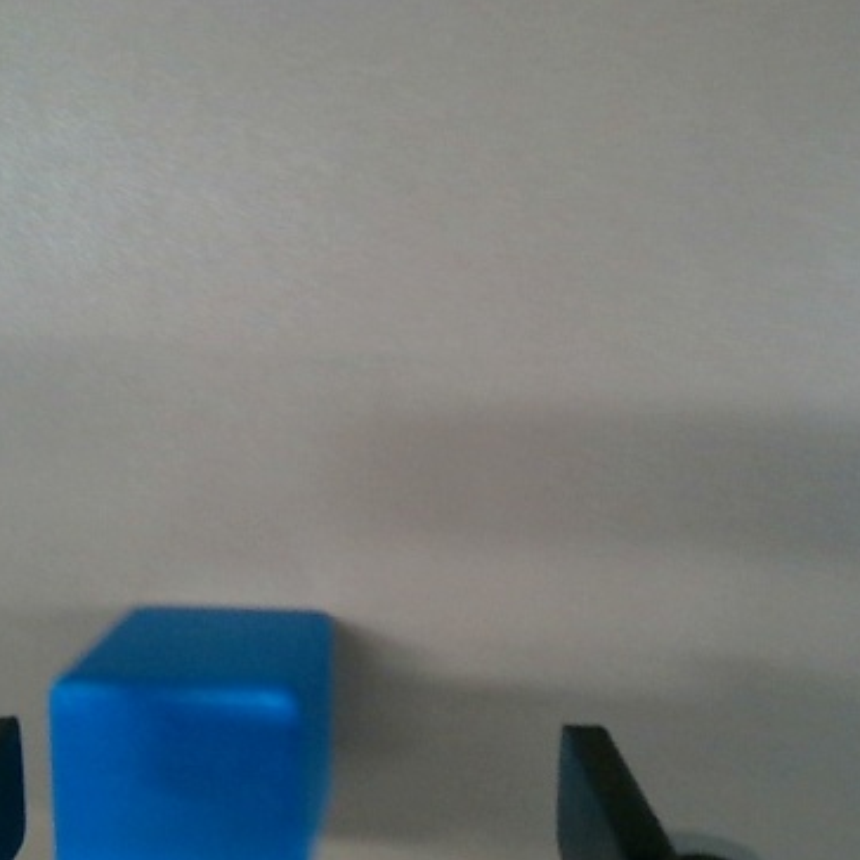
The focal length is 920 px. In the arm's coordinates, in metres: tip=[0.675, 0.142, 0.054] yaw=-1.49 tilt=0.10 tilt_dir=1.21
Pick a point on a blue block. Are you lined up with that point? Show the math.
Blue block: pixel (190, 787)
Where the gripper would land: (306, 728)
Gap right in the image ≈ -0.022 m
Gap up in the image ≈ -0.011 m
Image right, in the arm's axes = (cos(yaw), sin(yaw)) = (cos(-1.49), sin(-1.49)) = (0.081, -0.997)
Image up, in the arm's axes = (-sin(yaw), cos(yaw)) = (0.997, 0.081)
Move = gap right × image right + gap up × image up = -0.022 × (0.081, -0.997) + (-0.011) × (0.997, 0.081) = (-0.013, 0.021) m
New position = tip + move = (0.675, 0.142) + (-0.013, 0.021) = (0.662, 0.163) m
Length of the move = √((-0.013)² + 0.021²) = 0.025 m
Lined up (within 0.02 m)? 0.025 ≥ 0.02, so no
